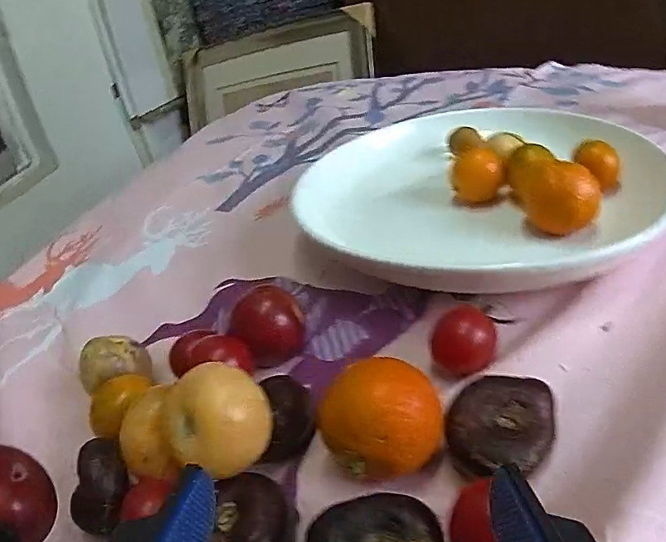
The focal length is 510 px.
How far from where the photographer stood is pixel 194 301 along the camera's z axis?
0.336 meters

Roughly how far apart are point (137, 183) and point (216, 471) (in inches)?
19.98

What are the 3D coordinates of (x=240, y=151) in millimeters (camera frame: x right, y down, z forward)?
(-111, -145, 597)

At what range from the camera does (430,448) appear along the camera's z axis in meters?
0.170

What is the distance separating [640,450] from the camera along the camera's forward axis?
150 mm

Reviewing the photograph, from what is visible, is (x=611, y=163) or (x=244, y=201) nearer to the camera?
(x=611, y=163)

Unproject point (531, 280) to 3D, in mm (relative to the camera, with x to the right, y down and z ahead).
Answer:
(92, 3, 226)

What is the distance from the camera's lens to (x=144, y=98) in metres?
1.523

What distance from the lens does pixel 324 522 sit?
0.152 m

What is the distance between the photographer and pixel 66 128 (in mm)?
1318

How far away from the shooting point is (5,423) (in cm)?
26.4

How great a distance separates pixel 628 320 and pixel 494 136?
0.583 feet

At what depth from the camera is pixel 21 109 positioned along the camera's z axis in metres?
1.235

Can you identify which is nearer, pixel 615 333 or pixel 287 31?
pixel 615 333

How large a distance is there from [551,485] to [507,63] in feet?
3.991

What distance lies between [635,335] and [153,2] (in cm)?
173.4

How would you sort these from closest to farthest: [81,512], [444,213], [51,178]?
[81,512], [444,213], [51,178]

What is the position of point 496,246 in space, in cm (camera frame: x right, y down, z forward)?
(9.4, -1.5, 28.7)

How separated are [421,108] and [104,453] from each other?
51.5 centimetres

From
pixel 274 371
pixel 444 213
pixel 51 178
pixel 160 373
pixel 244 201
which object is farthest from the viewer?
pixel 51 178

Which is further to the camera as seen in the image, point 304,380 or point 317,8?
point 317,8

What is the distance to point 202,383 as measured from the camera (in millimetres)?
175

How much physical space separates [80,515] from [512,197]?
31.5 cm
